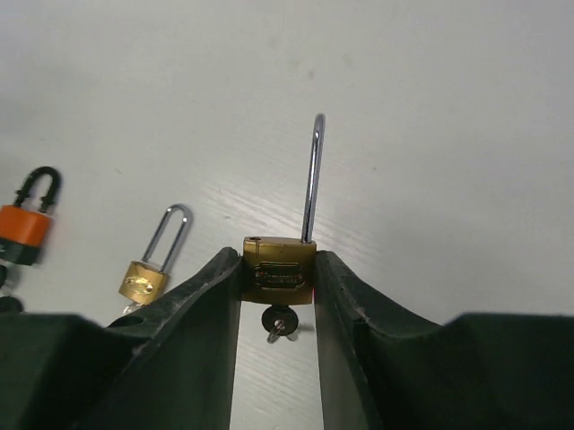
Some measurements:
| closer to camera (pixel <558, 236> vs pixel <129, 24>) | Pixel <558, 236> |
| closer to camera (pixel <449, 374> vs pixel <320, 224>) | Pixel <449, 374> |
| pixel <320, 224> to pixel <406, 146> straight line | 87 millimetres |
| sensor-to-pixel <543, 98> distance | 251 millimetres |
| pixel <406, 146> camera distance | 261 millimetres |
